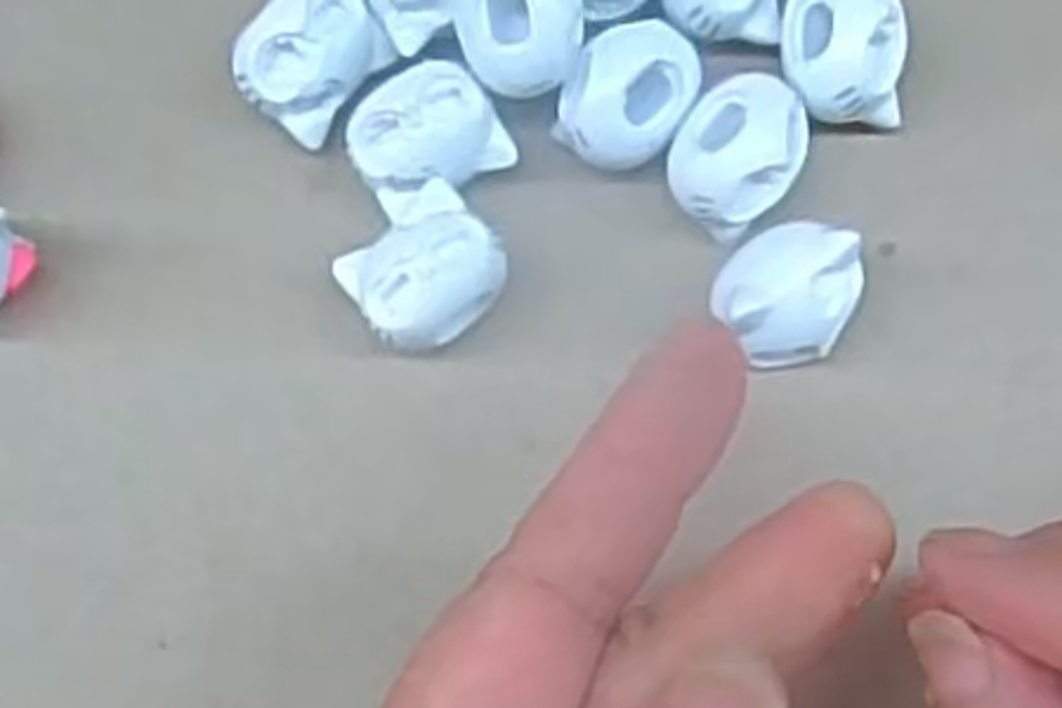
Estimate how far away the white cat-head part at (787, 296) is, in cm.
25.6
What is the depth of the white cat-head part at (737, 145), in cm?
26.0
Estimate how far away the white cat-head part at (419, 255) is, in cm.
26.2
